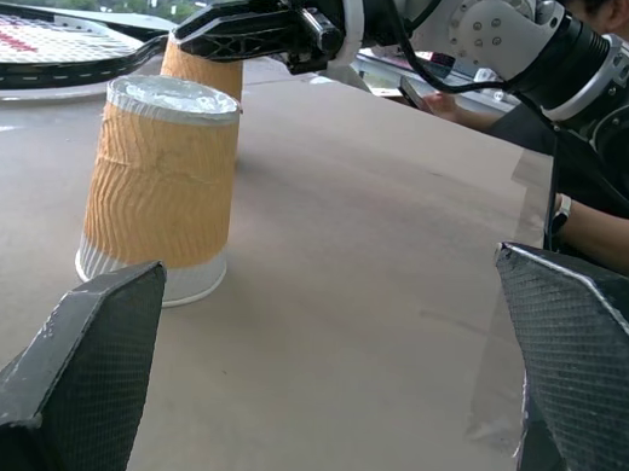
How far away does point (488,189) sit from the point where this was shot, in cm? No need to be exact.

51 cm

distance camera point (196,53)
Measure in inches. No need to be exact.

13 in

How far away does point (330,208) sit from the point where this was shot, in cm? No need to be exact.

36 cm

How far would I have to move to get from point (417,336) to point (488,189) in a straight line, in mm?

301 mm

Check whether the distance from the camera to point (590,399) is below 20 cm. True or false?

true

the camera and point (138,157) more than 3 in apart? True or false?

true

